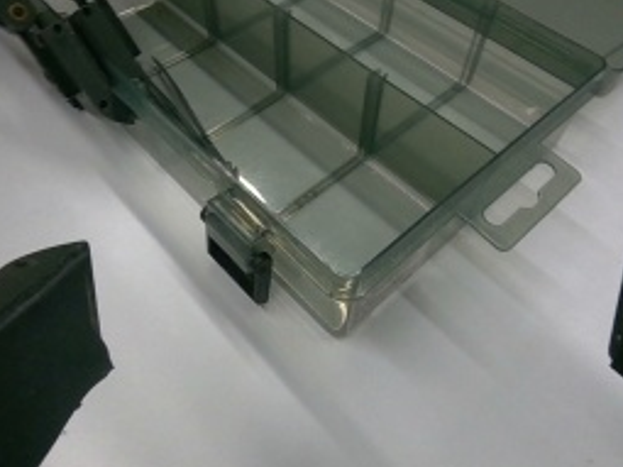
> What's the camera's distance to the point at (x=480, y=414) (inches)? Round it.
About 6 in from the camera.
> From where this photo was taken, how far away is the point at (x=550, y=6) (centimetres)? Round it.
About 27 cm from the camera.
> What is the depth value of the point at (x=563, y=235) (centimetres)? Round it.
I'd estimate 19 cm.
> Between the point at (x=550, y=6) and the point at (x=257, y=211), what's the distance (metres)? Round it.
Estimated: 0.21 m.
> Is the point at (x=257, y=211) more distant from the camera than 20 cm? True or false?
false
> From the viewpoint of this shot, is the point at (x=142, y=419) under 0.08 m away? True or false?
false
